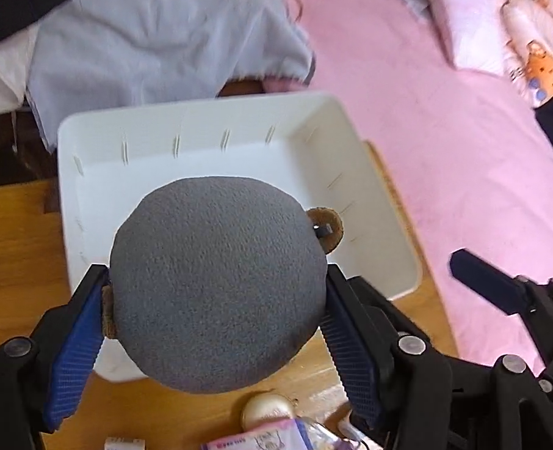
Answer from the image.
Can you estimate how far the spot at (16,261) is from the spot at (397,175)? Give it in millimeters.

About 618 millimeters apart.

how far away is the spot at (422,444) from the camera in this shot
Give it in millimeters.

It's 57 millimeters away.

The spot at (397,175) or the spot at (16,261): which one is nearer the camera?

I'd say the spot at (16,261).

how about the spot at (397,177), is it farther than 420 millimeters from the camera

Yes.

